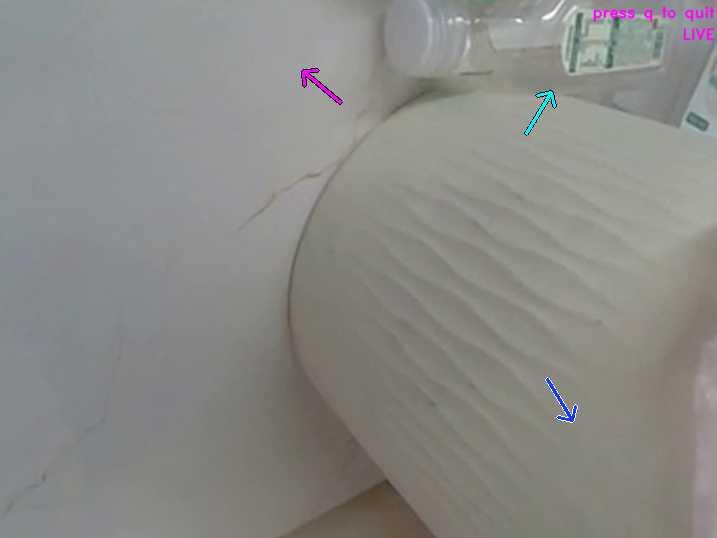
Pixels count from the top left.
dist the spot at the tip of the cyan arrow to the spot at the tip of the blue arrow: 188 millimetres
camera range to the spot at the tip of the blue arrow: 265 millimetres
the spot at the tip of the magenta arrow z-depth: 378 millimetres
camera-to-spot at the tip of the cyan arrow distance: 392 millimetres
